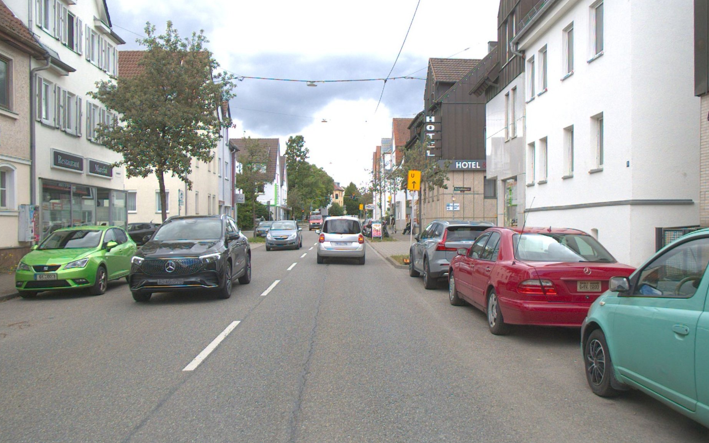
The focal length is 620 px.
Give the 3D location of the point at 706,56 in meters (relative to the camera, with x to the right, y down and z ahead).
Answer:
(6.20, -2.78, 10.88)

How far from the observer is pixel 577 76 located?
17039 millimetres

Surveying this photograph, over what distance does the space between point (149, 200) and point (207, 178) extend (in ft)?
17.7

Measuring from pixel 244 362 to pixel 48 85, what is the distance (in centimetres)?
1678

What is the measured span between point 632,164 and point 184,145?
14.5 m

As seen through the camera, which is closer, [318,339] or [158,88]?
[318,339]

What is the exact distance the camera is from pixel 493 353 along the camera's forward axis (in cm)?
715

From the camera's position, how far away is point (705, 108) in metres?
11.0

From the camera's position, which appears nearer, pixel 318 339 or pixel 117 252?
pixel 318 339

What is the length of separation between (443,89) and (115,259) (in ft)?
102

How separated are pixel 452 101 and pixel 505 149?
590 inches

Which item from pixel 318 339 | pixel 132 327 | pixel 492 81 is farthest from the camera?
pixel 492 81

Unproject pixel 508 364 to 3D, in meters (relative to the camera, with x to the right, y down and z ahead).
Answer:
(1.66, 1.46, 6.64)

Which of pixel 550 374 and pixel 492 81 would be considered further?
pixel 492 81

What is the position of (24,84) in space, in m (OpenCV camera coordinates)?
(-9.78, -3.86, 18.33)

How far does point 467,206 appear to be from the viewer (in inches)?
1520

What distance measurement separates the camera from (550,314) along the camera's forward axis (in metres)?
7.38

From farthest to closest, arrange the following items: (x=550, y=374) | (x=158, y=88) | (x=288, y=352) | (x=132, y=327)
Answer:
(x=158, y=88)
(x=132, y=327)
(x=288, y=352)
(x=550, y=374)

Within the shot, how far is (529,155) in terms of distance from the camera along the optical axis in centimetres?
2142

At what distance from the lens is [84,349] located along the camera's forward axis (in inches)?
302

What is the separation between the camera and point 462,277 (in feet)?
34.7

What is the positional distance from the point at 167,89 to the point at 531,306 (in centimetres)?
1697

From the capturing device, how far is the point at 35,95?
1881cm
